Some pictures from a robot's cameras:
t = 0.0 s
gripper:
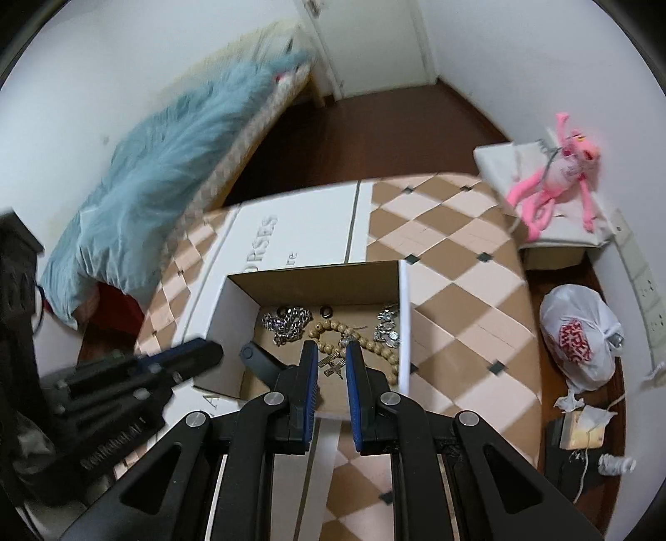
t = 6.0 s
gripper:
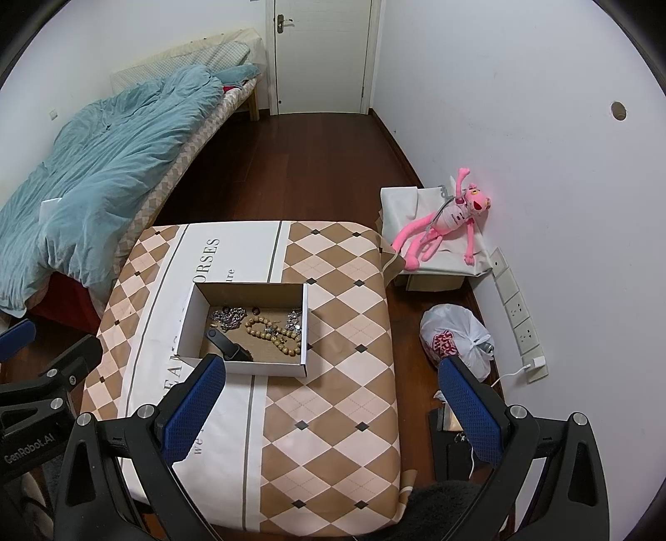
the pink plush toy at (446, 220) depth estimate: 32.6 inches.
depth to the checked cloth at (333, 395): 13.5 inches.
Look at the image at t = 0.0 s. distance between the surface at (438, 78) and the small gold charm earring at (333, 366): 97.9 inches.
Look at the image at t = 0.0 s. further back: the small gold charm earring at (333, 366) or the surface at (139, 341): The surface at (139, 341).
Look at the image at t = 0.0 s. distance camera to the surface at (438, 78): 61.7 inches.
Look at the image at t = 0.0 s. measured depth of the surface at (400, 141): 47.7 inches.
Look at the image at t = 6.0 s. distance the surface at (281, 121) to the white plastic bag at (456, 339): 85.9 inches.
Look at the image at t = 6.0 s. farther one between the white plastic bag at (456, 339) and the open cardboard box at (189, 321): The white plastic bag.
